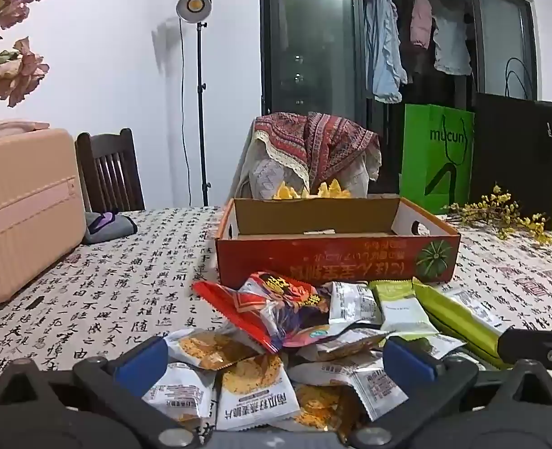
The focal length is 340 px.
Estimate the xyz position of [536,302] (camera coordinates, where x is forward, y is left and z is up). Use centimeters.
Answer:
(36.1, -36.6, -9.9)

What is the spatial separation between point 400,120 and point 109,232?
327.9 centimetres

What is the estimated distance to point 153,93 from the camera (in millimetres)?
1665

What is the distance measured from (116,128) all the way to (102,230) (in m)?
0.73

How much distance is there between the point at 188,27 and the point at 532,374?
2.08 metres

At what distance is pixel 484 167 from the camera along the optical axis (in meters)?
0.73

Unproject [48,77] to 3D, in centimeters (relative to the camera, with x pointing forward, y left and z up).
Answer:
(69.9, 60.8, 41.3)

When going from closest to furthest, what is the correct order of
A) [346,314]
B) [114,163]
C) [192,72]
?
1. [346,314]
2. [114,163]
3. [192,72]

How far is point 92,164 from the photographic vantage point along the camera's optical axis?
89.3 centimetres

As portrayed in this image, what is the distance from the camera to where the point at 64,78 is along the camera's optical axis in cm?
78.1

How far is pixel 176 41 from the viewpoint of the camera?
1.77m

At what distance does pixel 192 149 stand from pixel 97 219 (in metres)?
1.31

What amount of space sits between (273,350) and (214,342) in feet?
0.21

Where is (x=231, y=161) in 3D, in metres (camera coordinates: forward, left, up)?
(1.994, 0.266, 0.377)

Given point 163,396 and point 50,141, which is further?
point 50,141

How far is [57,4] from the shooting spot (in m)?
0.66

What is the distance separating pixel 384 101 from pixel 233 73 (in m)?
1.37

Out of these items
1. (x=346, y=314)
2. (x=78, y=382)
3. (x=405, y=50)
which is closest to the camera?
(x=78, y=382)

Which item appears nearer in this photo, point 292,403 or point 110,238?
point 292,403

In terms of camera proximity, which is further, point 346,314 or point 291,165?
point 291,165

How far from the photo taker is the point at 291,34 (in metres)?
2.01

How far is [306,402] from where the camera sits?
22.6 centimetres

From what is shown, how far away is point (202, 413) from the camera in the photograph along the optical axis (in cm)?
21.6
